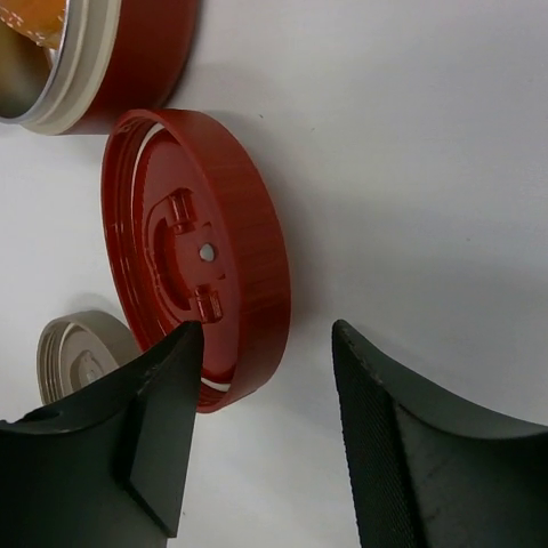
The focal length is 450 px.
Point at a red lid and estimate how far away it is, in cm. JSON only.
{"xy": [193, 231], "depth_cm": 17.3}
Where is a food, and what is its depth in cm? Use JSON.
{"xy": [35, 19], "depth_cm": 17.0}
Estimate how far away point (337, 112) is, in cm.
14.7
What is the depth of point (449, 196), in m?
0.13
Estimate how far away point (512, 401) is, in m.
0.13
